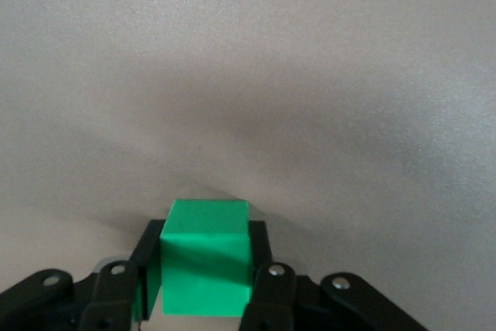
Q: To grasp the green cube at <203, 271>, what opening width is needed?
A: Around 3.4 cm
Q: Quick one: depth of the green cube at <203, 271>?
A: Around 13.7 cm
